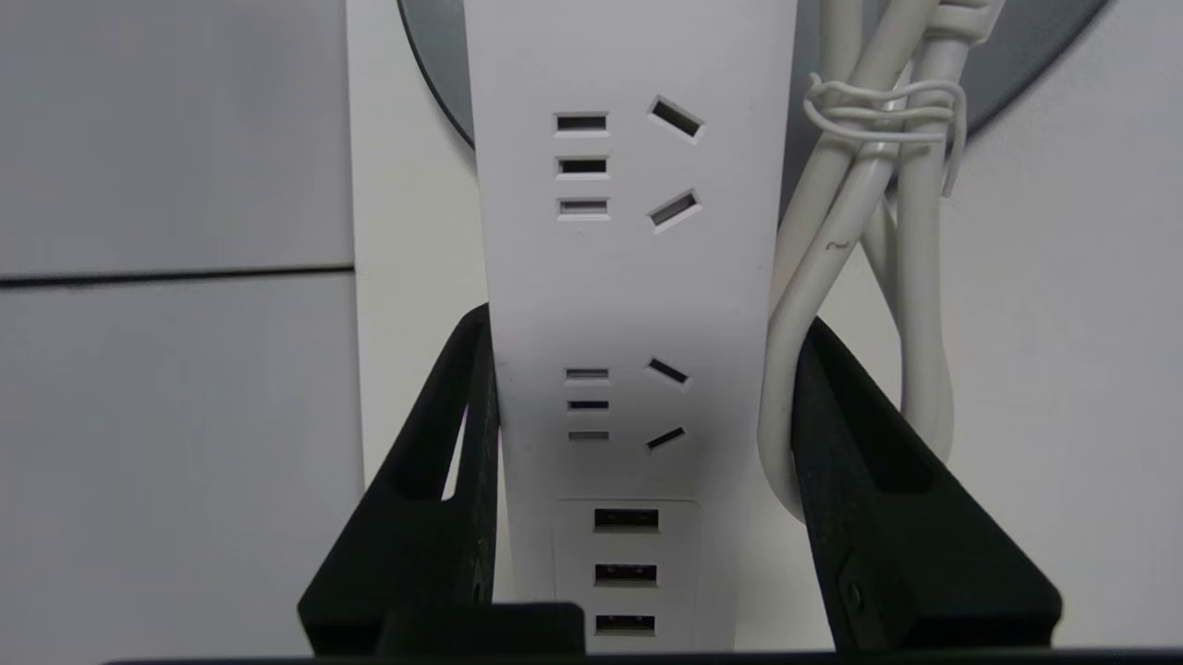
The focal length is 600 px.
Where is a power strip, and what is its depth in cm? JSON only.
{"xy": [630, 90], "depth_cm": 8.7}
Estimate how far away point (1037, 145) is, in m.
0.164
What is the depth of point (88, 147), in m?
0.182
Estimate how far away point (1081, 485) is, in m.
0.169
